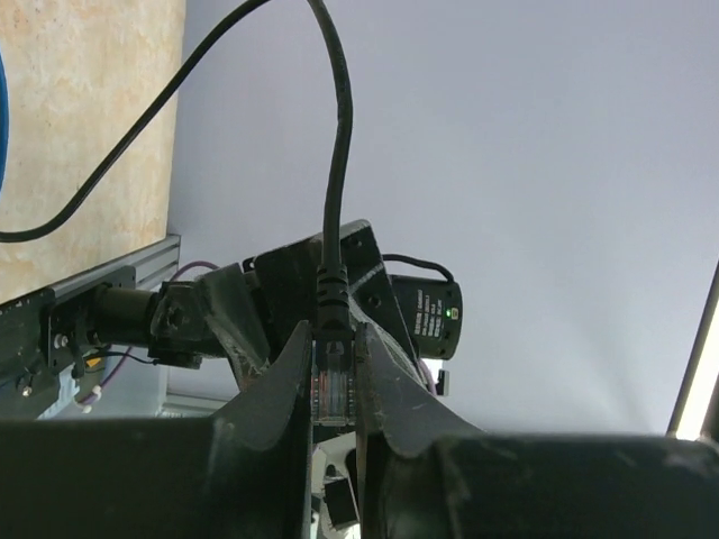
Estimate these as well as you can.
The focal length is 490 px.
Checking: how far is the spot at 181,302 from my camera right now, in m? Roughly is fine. 0.48 m.
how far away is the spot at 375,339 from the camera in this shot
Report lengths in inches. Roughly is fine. 5 in.
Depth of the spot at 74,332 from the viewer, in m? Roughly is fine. 0.46 m.
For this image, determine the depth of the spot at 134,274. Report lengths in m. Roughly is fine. 0.60 m.
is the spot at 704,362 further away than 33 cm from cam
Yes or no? Yes.
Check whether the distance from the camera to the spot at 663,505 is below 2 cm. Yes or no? No.
